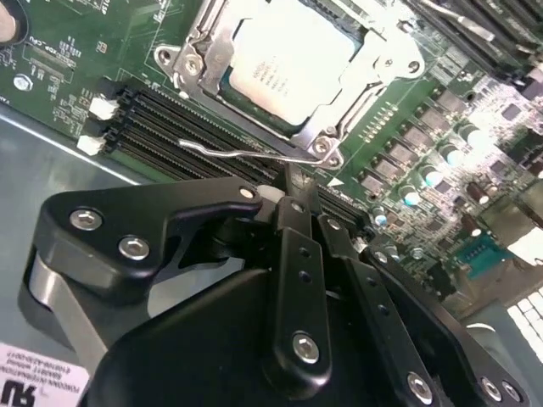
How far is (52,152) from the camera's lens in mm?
162

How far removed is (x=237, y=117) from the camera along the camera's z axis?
6.34 inches

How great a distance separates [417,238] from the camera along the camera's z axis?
0.665ft

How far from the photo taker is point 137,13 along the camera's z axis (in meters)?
0.140

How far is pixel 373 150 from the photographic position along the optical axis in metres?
0.171

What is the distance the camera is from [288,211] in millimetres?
116

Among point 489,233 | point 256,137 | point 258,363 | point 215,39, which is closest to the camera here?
point 258,363

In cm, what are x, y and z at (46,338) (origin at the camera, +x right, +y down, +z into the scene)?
(-7.1, 4.3, 10.5)

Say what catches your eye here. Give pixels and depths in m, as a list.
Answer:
- flat square silver-grey metal cpu (284, 69): 0.143 m

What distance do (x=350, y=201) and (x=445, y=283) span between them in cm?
8.0

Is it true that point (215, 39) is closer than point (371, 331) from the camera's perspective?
No

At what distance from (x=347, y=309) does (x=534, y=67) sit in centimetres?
12.7

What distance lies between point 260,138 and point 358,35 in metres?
0.063

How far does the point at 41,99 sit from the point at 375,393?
7.30 inches

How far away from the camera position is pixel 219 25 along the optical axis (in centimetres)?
13.6

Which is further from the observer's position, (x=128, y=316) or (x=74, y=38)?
(x=74, y=38)

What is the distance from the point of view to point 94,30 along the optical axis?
144 mm

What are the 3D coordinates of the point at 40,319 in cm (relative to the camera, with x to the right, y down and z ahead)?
(-5.3, 2.7, 7.7)
